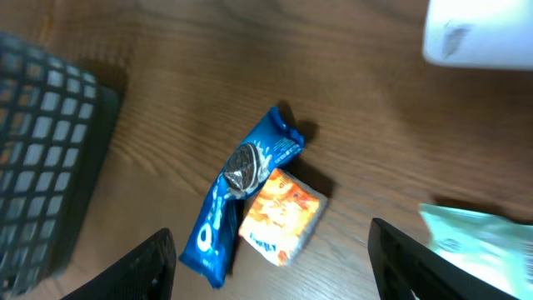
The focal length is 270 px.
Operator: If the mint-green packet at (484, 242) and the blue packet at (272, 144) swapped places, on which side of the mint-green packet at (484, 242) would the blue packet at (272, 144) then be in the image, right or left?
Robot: right
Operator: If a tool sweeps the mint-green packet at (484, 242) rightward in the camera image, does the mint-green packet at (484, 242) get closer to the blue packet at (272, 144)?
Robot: no
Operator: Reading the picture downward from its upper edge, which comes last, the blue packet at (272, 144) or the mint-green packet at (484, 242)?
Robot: the mint-green packet
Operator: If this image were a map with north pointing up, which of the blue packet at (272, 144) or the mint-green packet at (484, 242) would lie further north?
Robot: the blue packet
